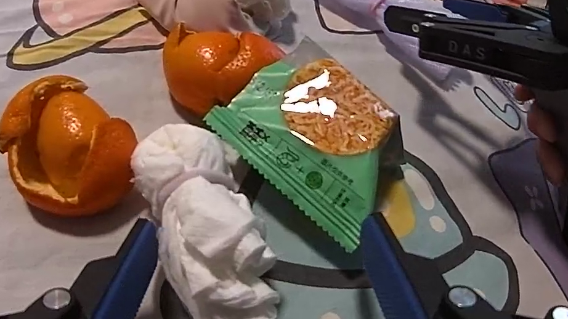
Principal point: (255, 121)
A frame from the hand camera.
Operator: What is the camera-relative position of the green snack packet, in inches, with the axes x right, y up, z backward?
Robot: (0.7, 0.1, -5.9)
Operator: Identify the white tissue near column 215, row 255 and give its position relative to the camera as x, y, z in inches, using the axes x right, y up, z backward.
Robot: (-0.5, -1.4, -4.0)
